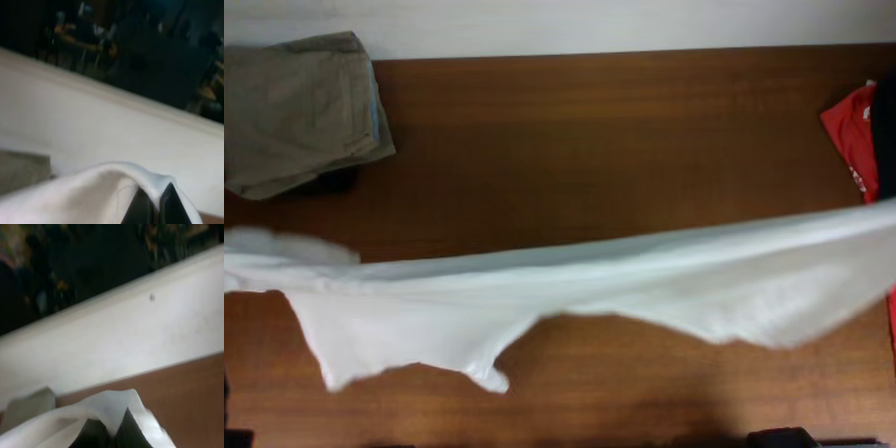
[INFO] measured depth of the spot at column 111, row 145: 33 in
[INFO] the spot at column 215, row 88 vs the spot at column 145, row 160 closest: the spot at column 215, row 88
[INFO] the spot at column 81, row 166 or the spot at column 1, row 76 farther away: the spot at column 81, row 166
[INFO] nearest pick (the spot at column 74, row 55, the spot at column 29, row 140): the spot at column 74, row 55
